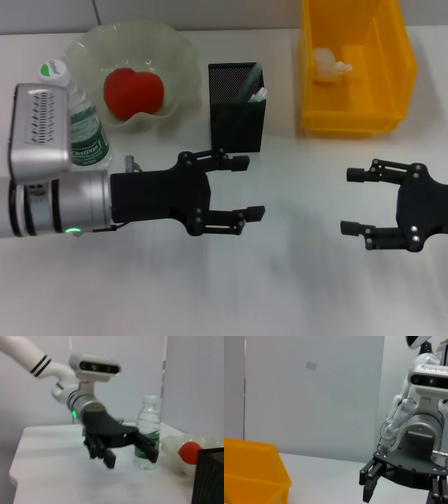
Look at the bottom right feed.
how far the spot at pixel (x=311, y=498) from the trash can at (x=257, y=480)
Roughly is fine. approx. 13 centimetres
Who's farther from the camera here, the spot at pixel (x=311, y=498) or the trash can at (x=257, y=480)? the spot at pixel (x=311, y=498)
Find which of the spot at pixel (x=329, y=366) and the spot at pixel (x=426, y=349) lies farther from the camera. the spot at pixel (x=426, y=349)
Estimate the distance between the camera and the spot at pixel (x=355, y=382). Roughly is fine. approx. 77 centimetres
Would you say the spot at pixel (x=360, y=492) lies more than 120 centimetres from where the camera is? nope
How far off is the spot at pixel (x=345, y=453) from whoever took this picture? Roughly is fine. approx. 81 centimetres
